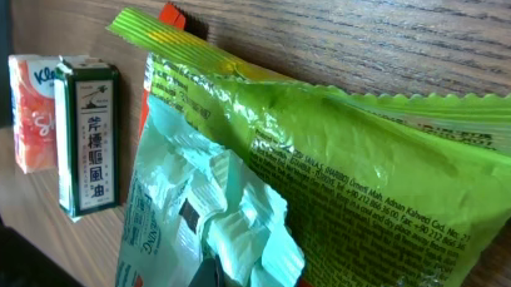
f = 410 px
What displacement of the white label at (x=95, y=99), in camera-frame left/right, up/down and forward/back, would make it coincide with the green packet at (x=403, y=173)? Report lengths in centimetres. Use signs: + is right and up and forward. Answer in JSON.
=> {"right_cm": 12.4, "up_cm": -2.8, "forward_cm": -15.8}
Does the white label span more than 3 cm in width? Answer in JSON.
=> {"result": false}
